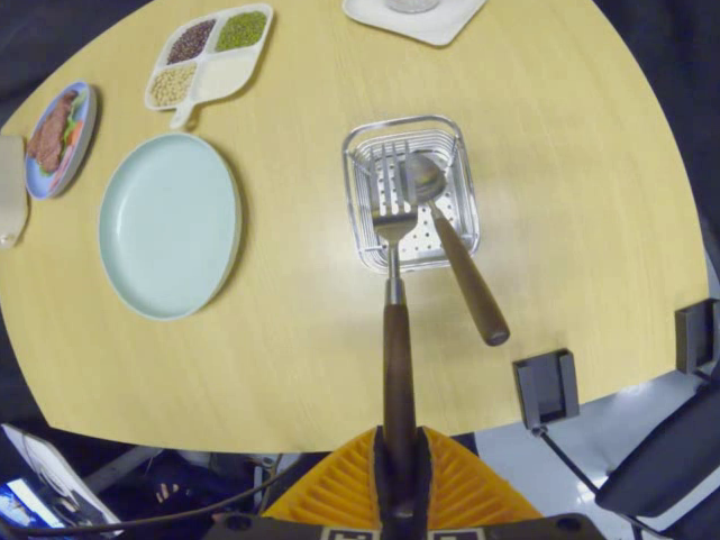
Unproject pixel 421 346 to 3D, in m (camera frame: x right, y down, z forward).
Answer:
(0.054, 0.078, 0.312)

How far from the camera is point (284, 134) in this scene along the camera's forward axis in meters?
0.325

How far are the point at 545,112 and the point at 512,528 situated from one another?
1.154 feet

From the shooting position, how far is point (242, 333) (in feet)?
1.140

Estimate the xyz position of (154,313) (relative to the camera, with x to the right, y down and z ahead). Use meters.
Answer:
(-0.226, 0.052, 0.345)

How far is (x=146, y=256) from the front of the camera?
14.22 inches

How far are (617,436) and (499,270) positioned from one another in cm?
135.4

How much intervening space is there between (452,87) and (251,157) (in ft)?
0.683

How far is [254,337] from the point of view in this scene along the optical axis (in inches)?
13.57

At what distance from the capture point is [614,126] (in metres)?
0.261

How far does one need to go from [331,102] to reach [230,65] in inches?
5.54

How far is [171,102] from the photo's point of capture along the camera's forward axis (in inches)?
13.13

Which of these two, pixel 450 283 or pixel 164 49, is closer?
pixel 450 283

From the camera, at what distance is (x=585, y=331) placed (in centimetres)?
27.9

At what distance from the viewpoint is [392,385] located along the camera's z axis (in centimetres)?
13.7

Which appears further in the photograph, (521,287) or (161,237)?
(161,237)

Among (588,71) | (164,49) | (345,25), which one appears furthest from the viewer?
(164,49)
